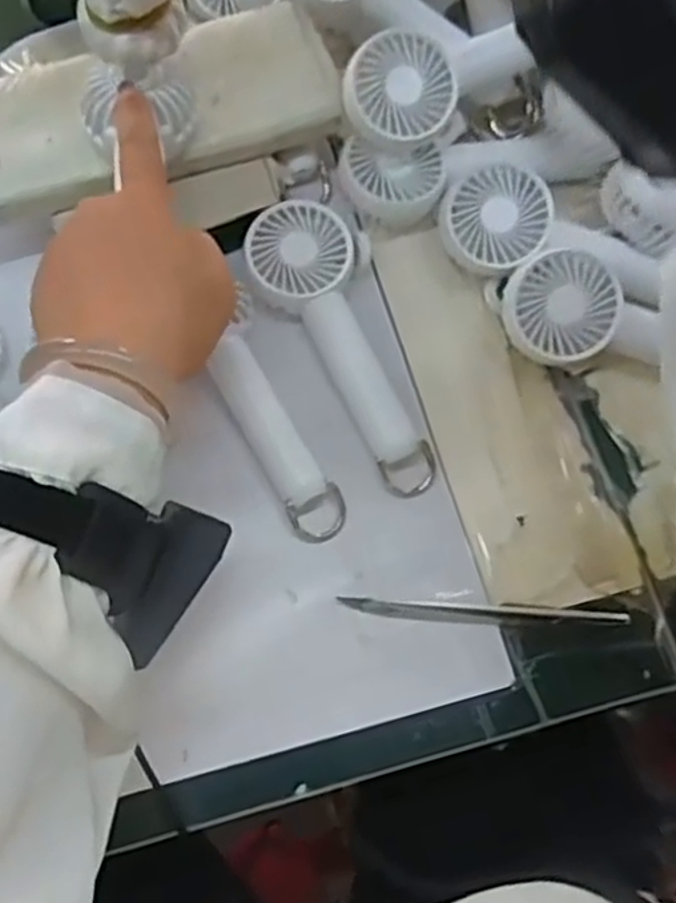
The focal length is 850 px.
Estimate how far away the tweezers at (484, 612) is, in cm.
41.4
